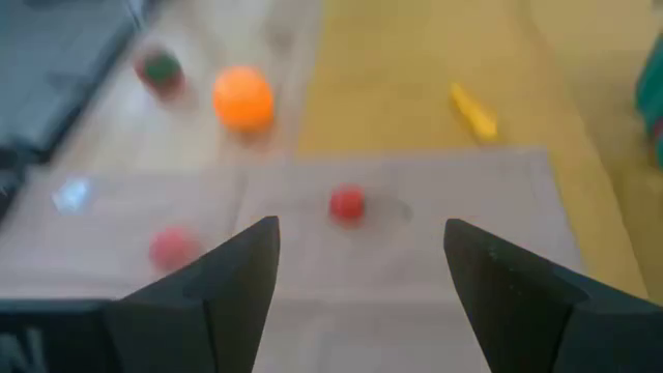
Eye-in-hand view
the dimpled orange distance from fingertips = 212 millimeters
